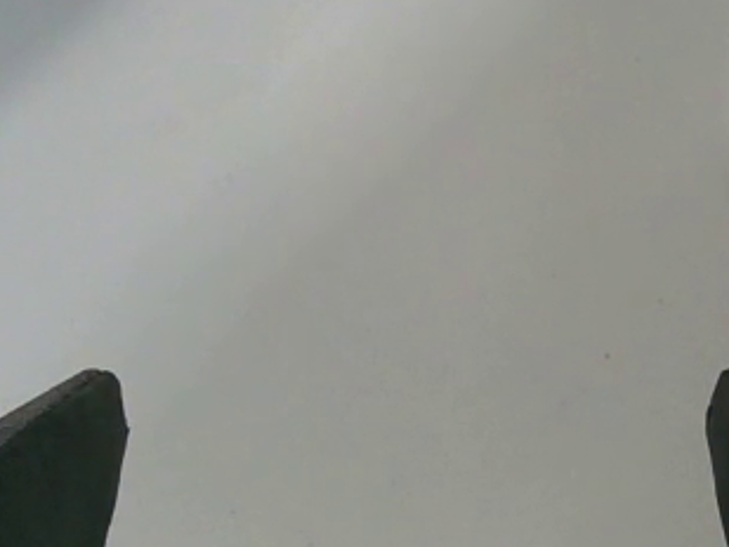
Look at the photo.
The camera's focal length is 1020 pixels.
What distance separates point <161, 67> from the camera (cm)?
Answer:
49.7 cm
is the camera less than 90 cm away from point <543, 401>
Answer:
yes
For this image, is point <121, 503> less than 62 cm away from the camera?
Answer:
yes
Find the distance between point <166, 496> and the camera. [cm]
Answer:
45.8 cm
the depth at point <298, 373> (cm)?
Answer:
46.6 cm
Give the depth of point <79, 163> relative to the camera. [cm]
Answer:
48.9 cm
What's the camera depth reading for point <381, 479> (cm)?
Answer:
45.5 cm
